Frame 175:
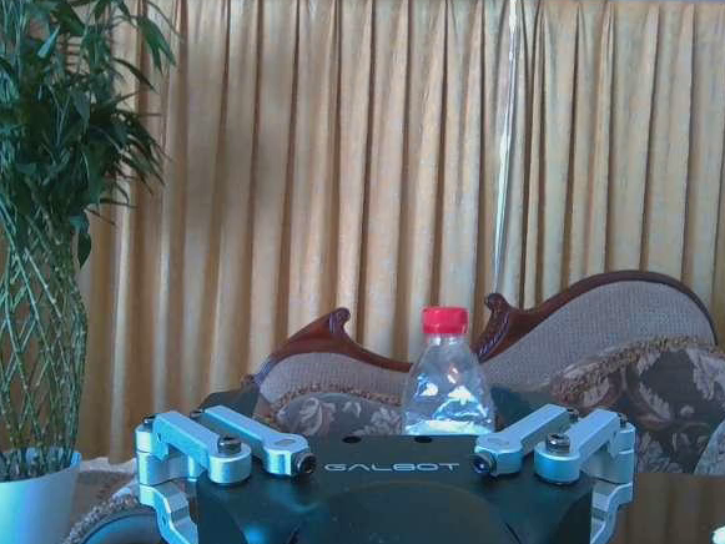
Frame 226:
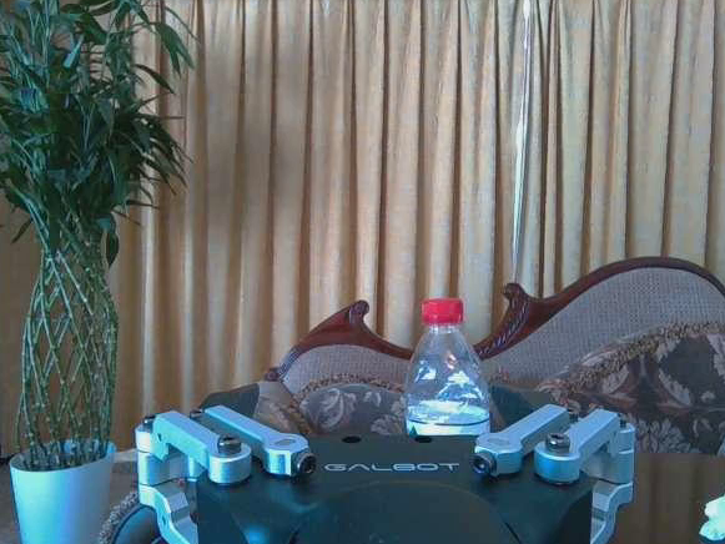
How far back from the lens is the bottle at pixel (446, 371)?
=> Approx. 0.38 m
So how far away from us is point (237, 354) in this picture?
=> Approx. 2.40 m
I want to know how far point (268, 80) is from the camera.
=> Approx. 2.34 m
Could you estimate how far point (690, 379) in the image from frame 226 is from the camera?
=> Approx. 1.48 m
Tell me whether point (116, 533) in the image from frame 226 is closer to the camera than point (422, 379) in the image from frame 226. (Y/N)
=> N
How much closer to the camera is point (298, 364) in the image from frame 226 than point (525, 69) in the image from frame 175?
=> 0.56 m
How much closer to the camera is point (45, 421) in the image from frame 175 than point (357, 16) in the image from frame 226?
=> 0.64 m
